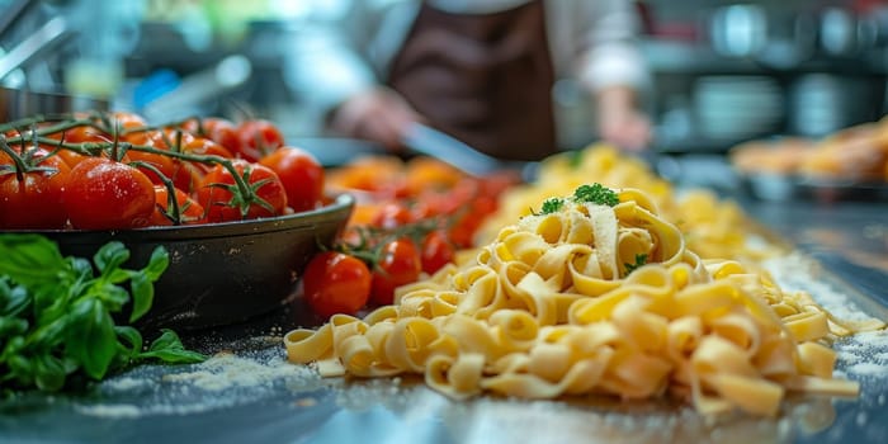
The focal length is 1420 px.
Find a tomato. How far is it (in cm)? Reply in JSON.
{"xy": [108, 195], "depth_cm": 82.5}
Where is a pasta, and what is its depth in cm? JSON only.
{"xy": [589, 320], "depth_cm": 80.2}
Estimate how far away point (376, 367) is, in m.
0.835
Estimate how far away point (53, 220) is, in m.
0.853
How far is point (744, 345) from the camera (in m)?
0.774
